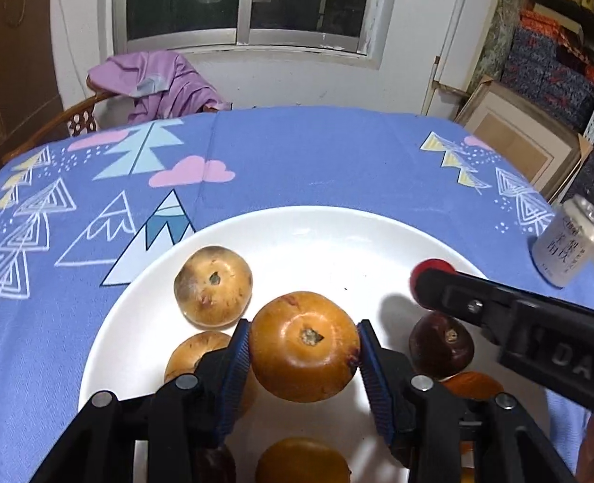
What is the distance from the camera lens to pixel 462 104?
1207mm

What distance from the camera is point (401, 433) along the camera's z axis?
5.8 cm

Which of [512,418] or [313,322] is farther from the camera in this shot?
[313,322]

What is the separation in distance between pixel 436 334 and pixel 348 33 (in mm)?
1361

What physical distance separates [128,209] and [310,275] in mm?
175

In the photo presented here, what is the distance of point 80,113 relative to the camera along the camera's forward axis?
679mm

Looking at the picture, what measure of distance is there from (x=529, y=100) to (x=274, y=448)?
146.8cm

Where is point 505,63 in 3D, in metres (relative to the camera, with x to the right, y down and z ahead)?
(1.052, -0.933, 0.987)

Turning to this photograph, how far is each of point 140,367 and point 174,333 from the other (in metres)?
0.029

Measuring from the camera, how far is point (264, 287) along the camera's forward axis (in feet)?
0.594

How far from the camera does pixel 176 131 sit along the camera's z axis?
32.7cm

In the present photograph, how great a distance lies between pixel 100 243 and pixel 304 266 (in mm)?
170

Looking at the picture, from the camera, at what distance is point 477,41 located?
94.1 centimetres

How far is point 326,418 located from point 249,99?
47.87 inches

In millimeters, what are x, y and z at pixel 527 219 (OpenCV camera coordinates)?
(305, -34, 296)

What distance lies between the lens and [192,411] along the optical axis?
66mm

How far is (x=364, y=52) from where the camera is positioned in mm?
1107

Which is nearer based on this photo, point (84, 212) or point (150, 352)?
point (150, 352)

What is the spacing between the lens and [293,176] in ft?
0.938

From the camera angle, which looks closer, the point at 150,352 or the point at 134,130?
the point at 150,352

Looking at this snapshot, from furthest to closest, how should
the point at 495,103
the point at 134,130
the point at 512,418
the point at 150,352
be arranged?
the point at 495,103 > the point at 134,130 > the point at 150,352 > the point at 512,418

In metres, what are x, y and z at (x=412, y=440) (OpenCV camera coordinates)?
(0.030, 0.051, 0.058)

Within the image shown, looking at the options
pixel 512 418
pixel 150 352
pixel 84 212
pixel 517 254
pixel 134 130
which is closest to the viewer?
pixel 512 418
